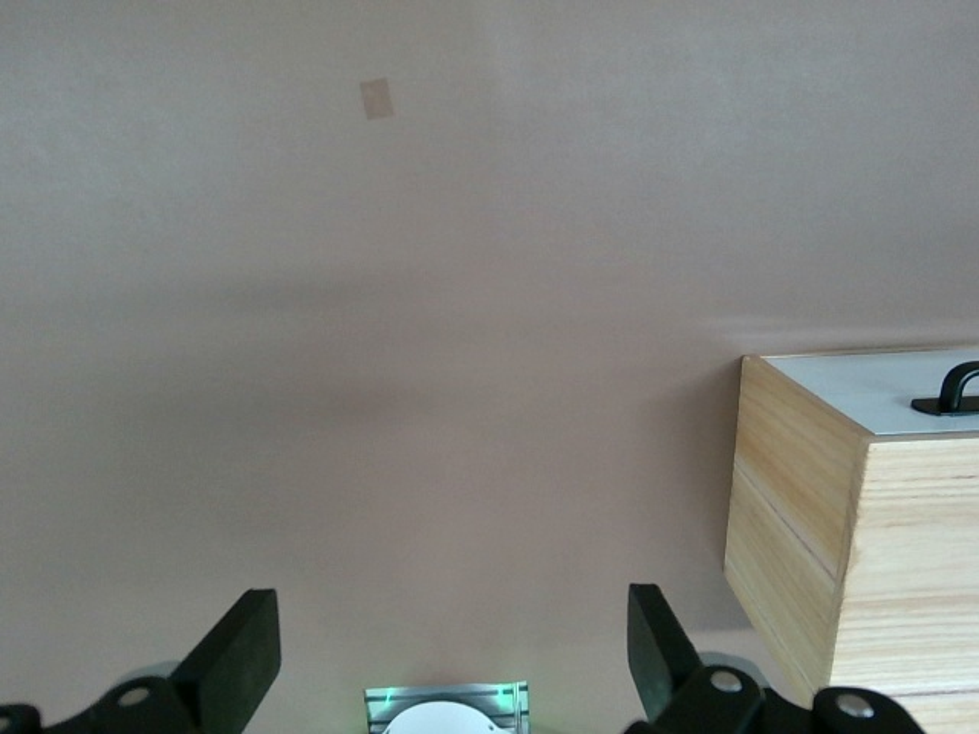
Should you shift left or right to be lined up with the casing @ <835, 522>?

Right, that's it.

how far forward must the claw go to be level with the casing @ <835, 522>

0.249 m forward.

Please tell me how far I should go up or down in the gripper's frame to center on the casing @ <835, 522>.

It's 0.065 m down.

